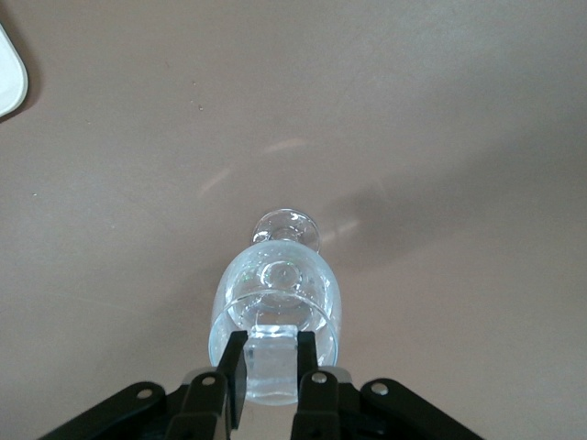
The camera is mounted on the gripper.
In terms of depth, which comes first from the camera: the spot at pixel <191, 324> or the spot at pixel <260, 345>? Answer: spot at pixel <260, 345>
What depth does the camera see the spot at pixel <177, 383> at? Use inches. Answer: 15.6
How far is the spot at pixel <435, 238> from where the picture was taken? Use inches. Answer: 14.1
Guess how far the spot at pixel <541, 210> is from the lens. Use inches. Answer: 13.8
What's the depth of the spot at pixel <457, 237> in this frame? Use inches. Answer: 14.1
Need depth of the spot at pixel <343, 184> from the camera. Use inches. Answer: 13.7
